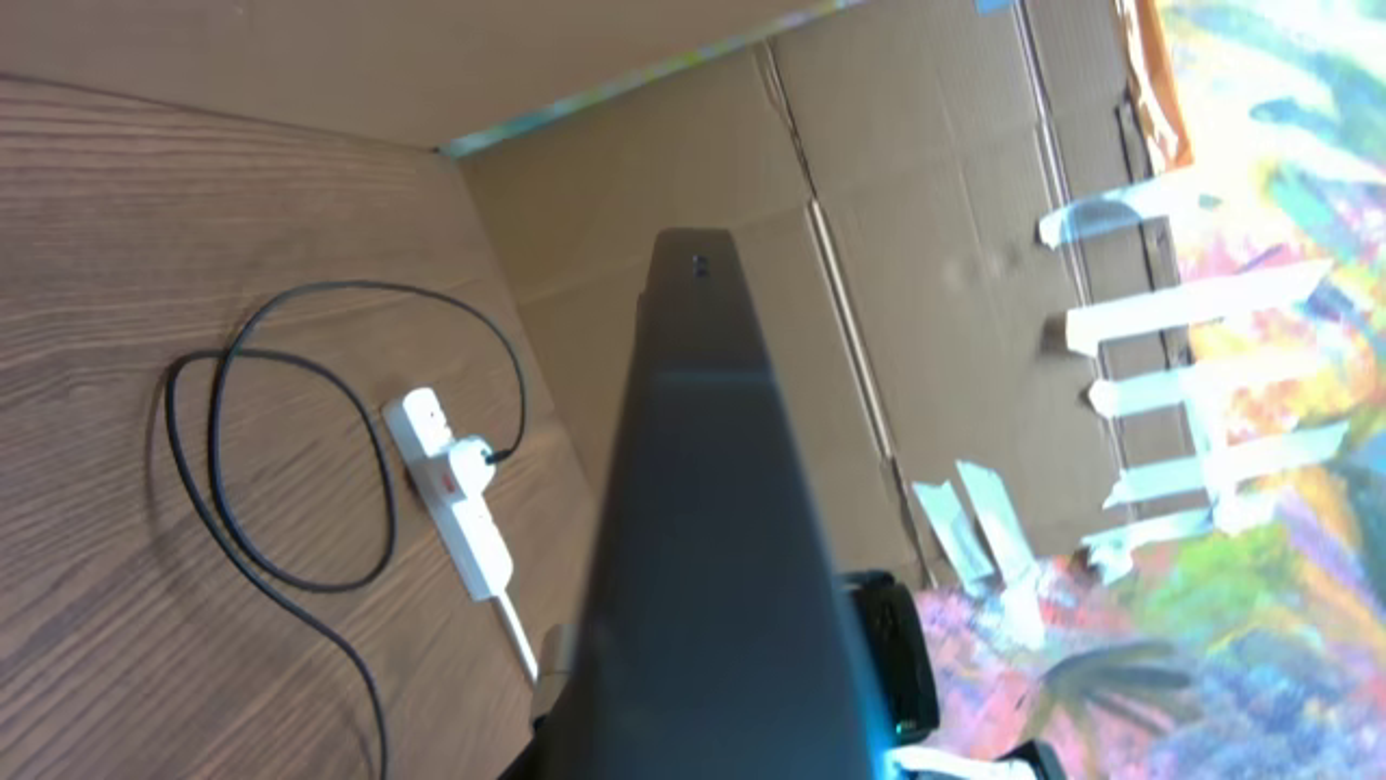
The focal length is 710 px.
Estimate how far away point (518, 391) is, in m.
0.921
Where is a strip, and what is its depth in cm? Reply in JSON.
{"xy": [1224, 295], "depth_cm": 90.4}
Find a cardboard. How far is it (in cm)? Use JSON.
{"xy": [917, 115], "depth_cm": 89.3}
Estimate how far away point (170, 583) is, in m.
0.385
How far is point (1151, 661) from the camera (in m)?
1.041
